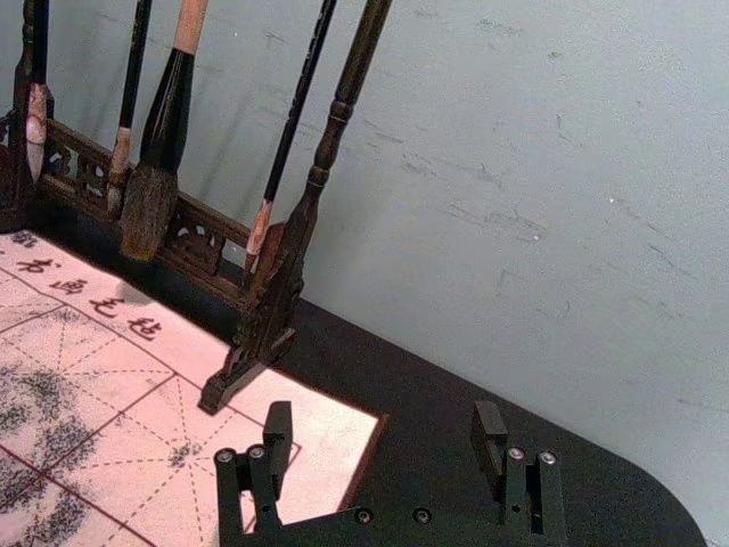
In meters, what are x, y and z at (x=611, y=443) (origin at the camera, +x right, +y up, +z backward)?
(0.237, -0.162, -0.423)

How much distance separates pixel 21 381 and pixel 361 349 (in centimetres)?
25.4

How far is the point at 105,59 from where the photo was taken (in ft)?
1.459

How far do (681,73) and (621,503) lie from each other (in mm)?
334

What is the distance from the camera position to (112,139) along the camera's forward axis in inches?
18.62

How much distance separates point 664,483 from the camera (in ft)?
1.383

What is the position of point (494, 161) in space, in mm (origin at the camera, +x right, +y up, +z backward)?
(112, 95, -377)

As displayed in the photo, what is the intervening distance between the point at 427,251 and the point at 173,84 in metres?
0.244

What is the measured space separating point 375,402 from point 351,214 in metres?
0.171

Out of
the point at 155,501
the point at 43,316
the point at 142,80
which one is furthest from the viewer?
the point at 142,80

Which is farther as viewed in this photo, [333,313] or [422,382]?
[333,313]

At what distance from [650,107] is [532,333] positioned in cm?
20.6

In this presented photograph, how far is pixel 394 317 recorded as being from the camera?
44.0cm

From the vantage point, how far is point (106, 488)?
0.751ft

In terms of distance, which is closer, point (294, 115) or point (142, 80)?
point (294, 115)

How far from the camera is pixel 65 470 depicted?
23.0 centimetres

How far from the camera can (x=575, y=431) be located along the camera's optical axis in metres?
0.430

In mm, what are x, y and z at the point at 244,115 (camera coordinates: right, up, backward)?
(-110, 148, -420)

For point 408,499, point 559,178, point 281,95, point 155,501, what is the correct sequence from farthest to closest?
point 281,95 → point 559,178 → point 408,499 → point 155,501

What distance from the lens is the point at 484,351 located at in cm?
42.9

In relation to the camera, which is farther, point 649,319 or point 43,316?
point 649,319

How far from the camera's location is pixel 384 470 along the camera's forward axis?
304 millimetres

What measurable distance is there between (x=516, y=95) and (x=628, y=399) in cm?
28.8
